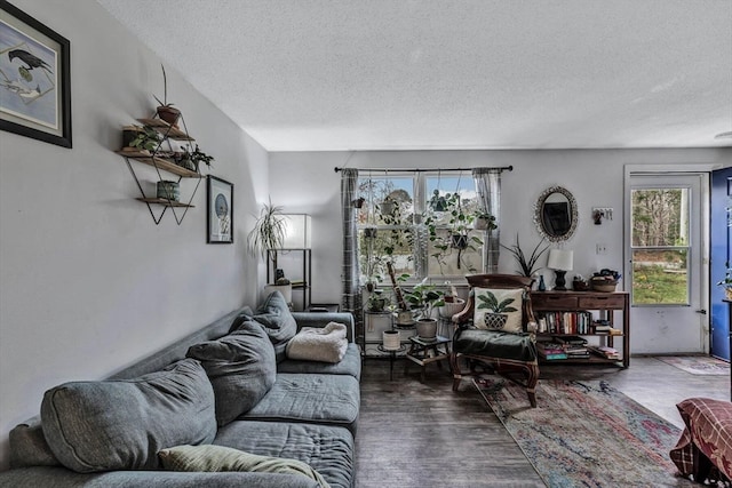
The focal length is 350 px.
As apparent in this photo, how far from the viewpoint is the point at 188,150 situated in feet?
7.74

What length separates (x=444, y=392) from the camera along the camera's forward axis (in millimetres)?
3199

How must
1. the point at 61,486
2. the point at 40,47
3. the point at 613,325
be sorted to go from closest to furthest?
the point at 61,486 < the point at 40,47 < the point at 613,325

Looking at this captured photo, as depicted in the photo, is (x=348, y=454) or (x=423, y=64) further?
(x=423, y=64)

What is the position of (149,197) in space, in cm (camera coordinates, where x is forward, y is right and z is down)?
(192, -119, -26)

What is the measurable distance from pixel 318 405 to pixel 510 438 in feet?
4.66

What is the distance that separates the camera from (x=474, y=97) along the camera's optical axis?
2.64 metres

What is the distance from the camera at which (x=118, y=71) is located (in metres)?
1.70

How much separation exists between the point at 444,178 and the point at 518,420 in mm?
2650

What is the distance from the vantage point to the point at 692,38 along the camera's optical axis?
6.16 ft

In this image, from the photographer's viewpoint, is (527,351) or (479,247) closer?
(527,351)

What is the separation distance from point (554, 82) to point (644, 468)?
253 centimetres

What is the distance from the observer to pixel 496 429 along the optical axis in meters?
2.58

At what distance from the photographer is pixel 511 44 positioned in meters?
1.92

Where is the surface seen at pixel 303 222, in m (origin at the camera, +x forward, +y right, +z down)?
(3.78, -0.67, -0.23)

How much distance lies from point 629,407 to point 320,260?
3255mm

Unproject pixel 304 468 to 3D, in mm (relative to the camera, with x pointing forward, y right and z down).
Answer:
(1231, -215, 788)

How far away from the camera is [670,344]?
4219mm

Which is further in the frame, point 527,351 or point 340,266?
point 340,266

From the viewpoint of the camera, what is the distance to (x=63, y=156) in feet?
4.53

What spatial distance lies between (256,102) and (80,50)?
133 cm

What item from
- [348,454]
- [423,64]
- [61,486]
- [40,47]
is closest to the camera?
[61,486]

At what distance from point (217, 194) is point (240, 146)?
0.76 meters
